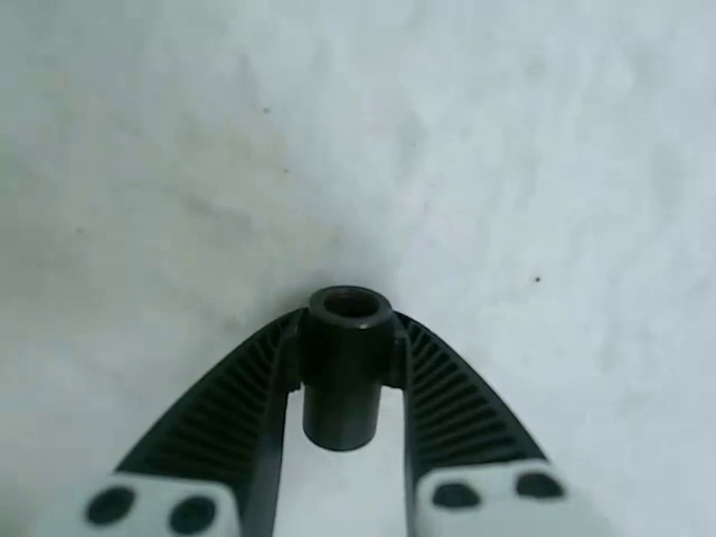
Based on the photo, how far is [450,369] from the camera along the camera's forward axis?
105mm

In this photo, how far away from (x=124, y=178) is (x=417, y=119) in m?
0.070

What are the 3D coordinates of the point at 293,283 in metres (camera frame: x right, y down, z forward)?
(-0.019, 0.004, 0.129)

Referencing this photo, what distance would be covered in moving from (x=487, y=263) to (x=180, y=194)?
7.8 centimetres

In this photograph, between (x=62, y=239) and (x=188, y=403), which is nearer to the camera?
(x=188, y=403)

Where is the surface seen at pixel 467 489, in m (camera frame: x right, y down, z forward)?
(0.015, 0.032, 0.075)

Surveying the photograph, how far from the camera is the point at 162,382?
5.27 inches

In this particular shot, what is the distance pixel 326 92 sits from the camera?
117mm

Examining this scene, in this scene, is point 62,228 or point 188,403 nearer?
point 188,403

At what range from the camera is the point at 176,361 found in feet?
0.434

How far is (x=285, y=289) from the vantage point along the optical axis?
0.129 meters

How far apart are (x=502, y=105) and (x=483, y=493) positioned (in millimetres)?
88

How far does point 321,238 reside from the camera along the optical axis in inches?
4.97

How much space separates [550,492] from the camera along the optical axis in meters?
0.074

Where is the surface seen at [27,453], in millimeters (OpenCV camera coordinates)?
(-92, 50, 136)

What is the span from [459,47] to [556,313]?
7.3 cm

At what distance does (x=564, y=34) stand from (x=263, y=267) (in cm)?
9.1

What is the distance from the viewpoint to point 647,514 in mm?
160

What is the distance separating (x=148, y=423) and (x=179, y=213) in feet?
0.194

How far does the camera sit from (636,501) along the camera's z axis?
0.158 metres
